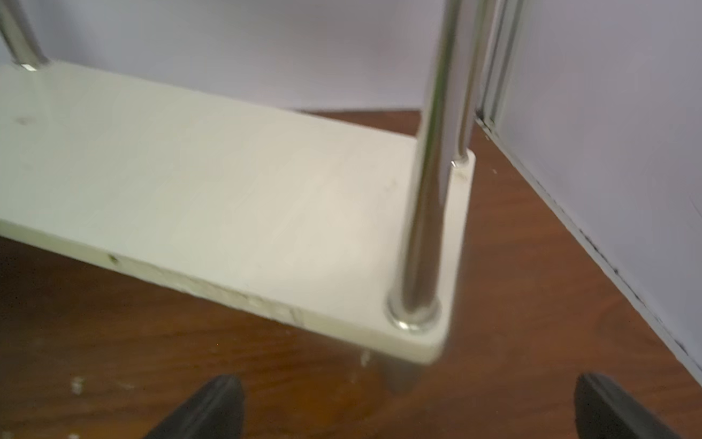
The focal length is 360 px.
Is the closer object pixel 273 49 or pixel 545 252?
pixel 545 252

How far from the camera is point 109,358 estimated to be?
0.259m

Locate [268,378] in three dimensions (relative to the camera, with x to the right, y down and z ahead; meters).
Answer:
(-0.050, 0.094, 0.246)

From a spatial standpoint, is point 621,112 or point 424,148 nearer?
point 424,148

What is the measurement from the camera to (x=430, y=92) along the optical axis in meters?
0.121

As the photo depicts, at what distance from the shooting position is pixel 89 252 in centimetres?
23.2

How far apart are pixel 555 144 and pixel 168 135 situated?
41.4 cm

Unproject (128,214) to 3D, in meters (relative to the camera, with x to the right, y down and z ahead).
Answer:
(-0.140, -0.004, 0.247)

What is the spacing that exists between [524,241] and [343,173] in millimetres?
196

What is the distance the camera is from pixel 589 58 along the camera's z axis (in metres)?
0.348

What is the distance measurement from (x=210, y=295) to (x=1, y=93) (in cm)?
33.5

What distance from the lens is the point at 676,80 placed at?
0.268 m

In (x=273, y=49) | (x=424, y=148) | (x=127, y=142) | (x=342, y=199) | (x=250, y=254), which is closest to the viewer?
(x=424, y=148)

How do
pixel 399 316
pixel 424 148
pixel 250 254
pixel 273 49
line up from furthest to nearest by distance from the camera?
pixel 273 49 → pixel 250 254 → pixel 399 316 → pixel 424 148

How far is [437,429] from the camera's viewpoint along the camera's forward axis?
221 mm

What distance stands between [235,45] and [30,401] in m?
0.389

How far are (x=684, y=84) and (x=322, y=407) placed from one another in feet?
1.185

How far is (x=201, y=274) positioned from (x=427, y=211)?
13.6 cm

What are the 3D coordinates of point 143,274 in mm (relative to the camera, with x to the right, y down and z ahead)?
(-118, 28, 226)

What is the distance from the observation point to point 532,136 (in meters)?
0.446

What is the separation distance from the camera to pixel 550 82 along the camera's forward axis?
40.6 centimetres

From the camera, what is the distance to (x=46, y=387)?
0.809 ft
